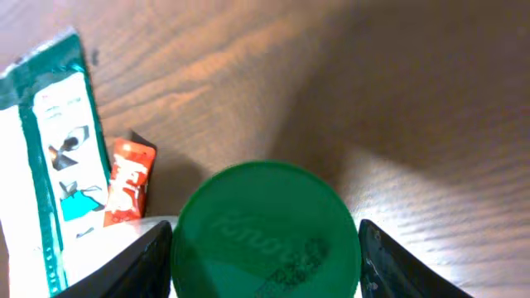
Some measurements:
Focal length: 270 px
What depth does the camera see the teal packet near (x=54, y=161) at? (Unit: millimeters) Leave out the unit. 254
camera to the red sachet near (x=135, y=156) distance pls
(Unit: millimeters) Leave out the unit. 222
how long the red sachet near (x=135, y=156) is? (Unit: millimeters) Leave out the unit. 65
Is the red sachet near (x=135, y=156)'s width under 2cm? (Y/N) N
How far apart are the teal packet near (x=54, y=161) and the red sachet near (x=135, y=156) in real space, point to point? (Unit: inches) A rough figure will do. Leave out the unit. 4
